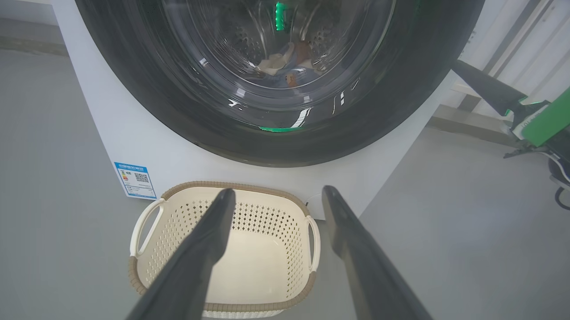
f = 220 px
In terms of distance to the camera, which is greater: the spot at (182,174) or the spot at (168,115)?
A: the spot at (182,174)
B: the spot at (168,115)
A
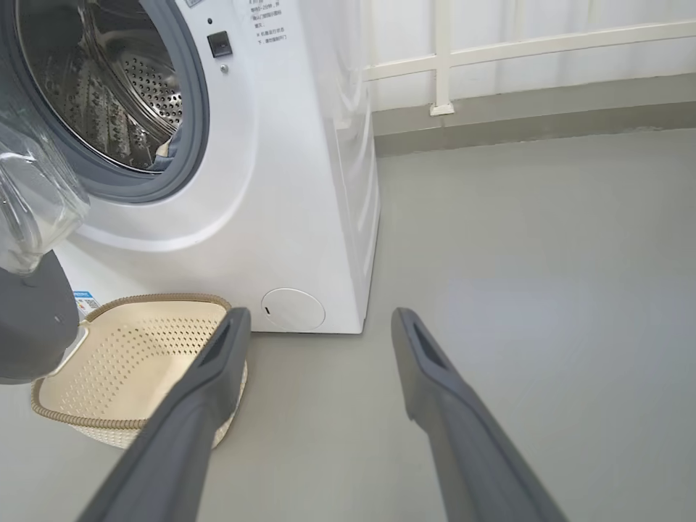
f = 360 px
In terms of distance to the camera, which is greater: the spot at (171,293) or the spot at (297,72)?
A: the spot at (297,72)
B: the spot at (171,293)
B
